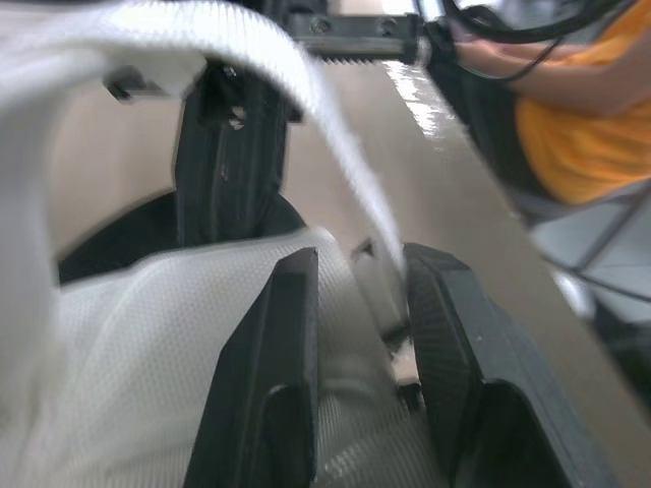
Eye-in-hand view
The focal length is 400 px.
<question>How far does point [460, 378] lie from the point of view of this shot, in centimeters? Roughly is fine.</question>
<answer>Depth: 6 centimeters.</answer>
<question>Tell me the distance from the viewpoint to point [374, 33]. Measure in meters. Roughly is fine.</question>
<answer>It's about 0.12 meters away.</answer>
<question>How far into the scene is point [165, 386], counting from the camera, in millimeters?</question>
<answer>It's 84 millimeters away.</answer>
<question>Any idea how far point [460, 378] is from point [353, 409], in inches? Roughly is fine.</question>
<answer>About 1 inch.</answer>
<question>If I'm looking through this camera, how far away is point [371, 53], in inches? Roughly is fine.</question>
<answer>5 inches or so.</answer>
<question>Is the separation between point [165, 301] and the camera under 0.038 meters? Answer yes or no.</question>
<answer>No.</answer>
